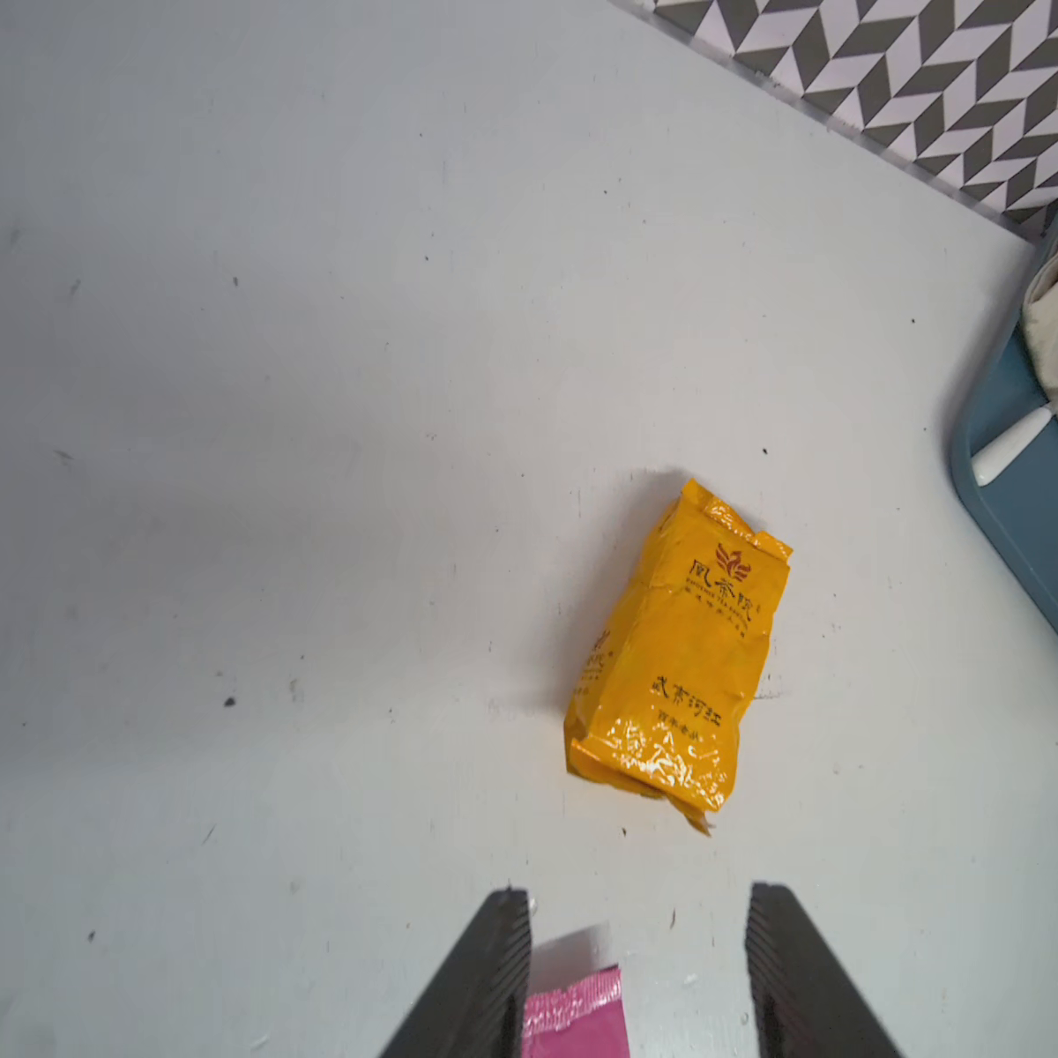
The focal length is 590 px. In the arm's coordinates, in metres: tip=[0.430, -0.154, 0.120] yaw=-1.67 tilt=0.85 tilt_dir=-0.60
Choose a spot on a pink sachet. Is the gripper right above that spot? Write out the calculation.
Pink sachet: pixel (575, 1019)
Going straight down, the gripper lands at: (424, 797)
Offset right in the image ≈ 0.048 m
Offset up in the image ≈ -0.063 m
Image right, in the arm's axes = (cos(yaw), sin(yaw)) = (cos(-1.67), sin(-1.67)) = (-0.099, -0.995)
Image up, in the arm's axes = (-sin(yaw), cos(yaw)) = (0.995, -0.099)
Move = offset right * image right + offset up * image up = 0.048 * (-0.099, -0.995) + (-0.063) * (0.995, -0.099) = (-0.067, -0.042) m
Goal = tip + move = (0.430, -0.154) + (-0.067, -0.042) = (0.363, -0.196) m
Distance to move = sqrt((-0.067)^2 + (-0.042)^2) = 0.079 m
Lined up (within 0.02 m)? 0.079 >= 0.02, so no
